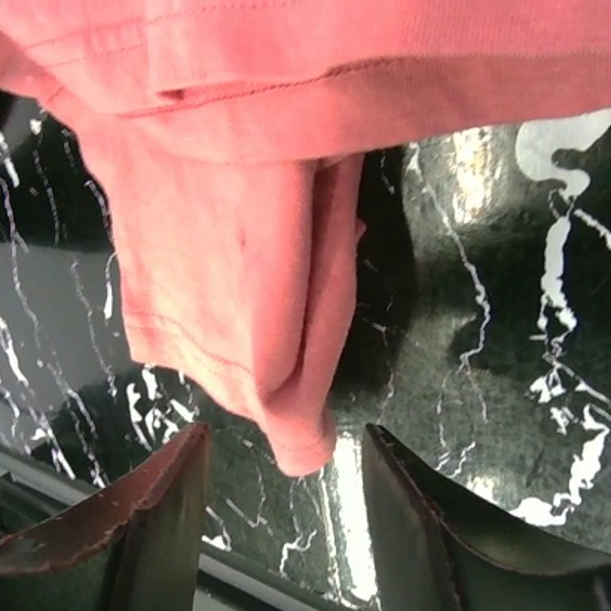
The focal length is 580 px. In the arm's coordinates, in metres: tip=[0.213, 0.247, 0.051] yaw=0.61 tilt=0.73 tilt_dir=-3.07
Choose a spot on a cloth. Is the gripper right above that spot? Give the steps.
Cloth: at (223, 119)
Going straight down, the gripper lands at: (302, 424)
Offset right in the image ≈ -0.023 m
Offset up in the image ≈ 0.073 m
Image right, in the arm's axes = (cos(yaw), sin(yaw)) = (cos(0.61), sin(0.61)) = (0.820, 0.573)
Image up, in the arm's axes = (-sin(yaw), cos(yaw)) = (-0.573, 0.820)
Move = offset right × image right + offset up × image up = -0.023 × (0.820, 0.573) + 0.073 × (-0.573, 0.820) = (-0.061, 0.047) m
New position = tip + move = (0.213, 0.247) + (-0.061, 0.047) = (0.152, 0.294) m
Distance to move = √((-0.061)² + 0.047²) = 0.077 m
Lined up (within 0.02 m)? 0.077 ≥ 0.02, so no
